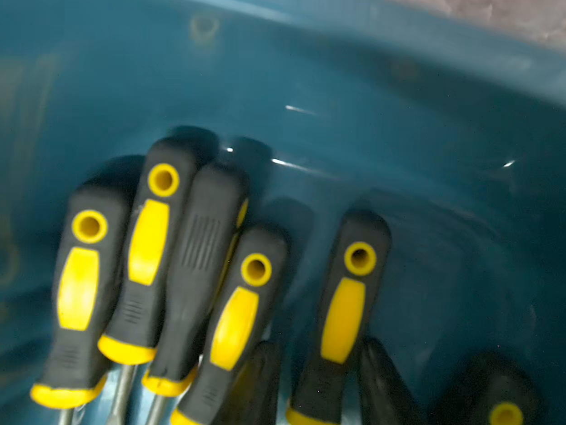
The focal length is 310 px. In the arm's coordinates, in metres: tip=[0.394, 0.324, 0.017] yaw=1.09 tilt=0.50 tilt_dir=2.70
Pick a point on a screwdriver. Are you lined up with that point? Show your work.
Screwdriver: pixel (70, 383)
Spot straight below the gripper: (319, 354)
Offset right in the image ≈ -0.071 m
Offset up in the image ≈ -0.005 m
Image right, in the arm's axes = (cos(yaw), sin(yaw)) = (cos(1.09), sin(1.09)) = (0.462, 0.887)
Image up, in the arm's axes = (-sin(yaw), cos(yaw)) = (-0.887, 0.462)
Move = offset right · image right + offset up · image up = -0.071 · (0.462, 0.887) + (-0.005) · (-0.887, 0.462) = (-0.028, -0.065) m
New position = tip + move = (0.394, 0.324) + (-0.028, -0.065) = (0.366, 0.259) m
Length of the move = √((-0.028)² + (-0.065)²) = 0.071 m
Lined up (within 0.02 m)? 0.071 ≥ 0.02, so no
